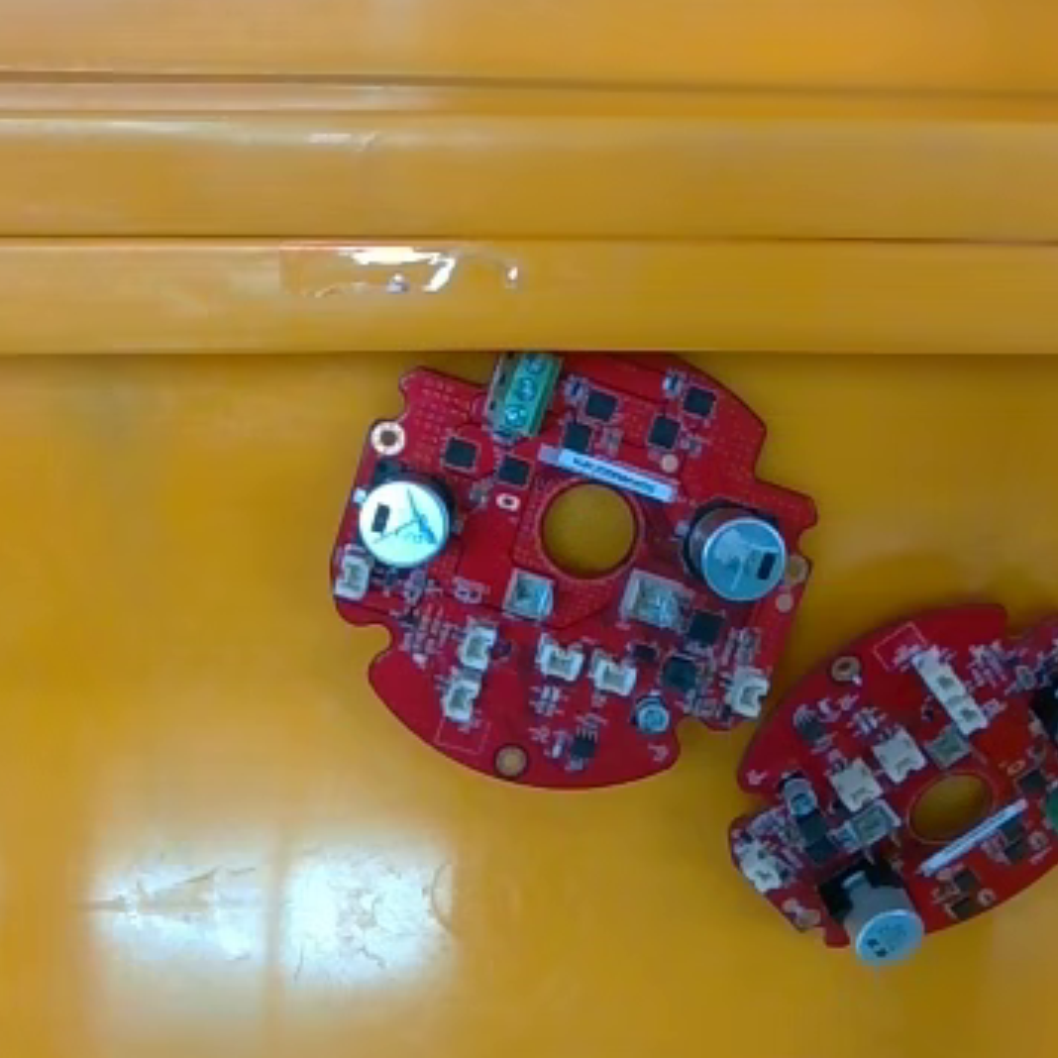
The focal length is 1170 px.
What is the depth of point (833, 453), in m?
0.236
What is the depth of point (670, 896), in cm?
27.6
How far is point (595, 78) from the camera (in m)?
0.205
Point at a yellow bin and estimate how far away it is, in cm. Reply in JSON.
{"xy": [221, 69], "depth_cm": 20.0}
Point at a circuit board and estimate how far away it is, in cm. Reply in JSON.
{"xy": [441, 524], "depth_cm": 21.1}
